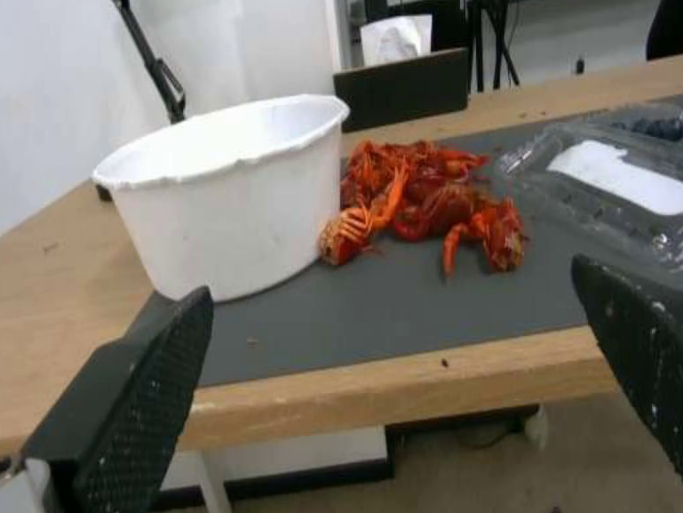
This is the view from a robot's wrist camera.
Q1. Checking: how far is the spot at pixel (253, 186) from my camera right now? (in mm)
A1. about 323 mm

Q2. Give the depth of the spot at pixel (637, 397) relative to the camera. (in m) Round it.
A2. about 0.09 m

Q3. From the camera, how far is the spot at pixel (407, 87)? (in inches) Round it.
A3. about 29 in

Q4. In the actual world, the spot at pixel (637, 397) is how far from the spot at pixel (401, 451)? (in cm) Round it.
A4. about 123 cm

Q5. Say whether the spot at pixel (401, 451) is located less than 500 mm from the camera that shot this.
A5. no

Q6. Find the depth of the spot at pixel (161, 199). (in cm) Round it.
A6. about 32 cm

